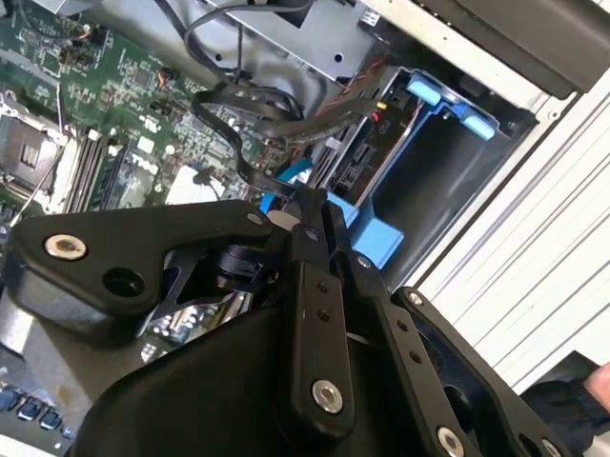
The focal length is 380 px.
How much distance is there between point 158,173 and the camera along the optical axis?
356 millimetres

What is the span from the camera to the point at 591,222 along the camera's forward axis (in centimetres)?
35.4

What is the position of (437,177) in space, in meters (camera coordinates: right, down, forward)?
(0.090, -0.033, 0.253)

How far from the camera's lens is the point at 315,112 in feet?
1.081

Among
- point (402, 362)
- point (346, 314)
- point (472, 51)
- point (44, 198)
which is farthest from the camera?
point (44, 198)

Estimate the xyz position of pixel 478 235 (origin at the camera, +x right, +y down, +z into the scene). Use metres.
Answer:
(0.174, 0.009, 0.372)

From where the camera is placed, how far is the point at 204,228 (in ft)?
0.312

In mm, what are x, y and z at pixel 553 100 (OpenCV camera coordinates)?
(111, -56, 167)

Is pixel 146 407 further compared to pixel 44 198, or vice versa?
pixel 44 198

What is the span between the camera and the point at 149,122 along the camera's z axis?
33.7 centimetres

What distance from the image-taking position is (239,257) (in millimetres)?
106

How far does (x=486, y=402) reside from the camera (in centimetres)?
8.9

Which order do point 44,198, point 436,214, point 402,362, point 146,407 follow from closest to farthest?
point 146,407 < point 402,362 < point 436,214 < point 44,198

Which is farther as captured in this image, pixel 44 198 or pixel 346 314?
pixel 44 198

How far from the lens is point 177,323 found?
0.413 m

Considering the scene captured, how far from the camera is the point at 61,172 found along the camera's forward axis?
36.2 centimetres

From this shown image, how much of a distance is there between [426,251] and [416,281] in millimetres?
18

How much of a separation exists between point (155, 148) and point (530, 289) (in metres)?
0.400

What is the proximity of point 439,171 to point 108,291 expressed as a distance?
232 mm

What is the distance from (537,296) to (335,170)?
310mm

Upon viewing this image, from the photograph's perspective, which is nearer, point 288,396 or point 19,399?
point 288,396

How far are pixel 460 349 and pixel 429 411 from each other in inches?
1.43

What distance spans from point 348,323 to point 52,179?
0.372 m
